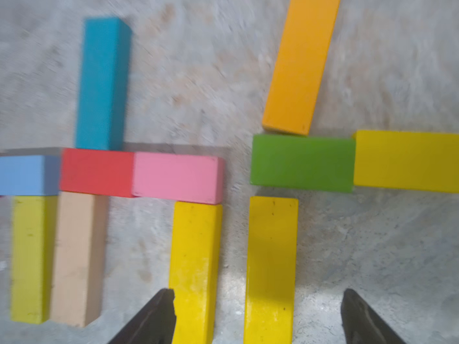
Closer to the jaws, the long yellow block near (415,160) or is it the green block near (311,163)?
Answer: The green block
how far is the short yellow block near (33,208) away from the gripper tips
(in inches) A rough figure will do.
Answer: About 7 inches
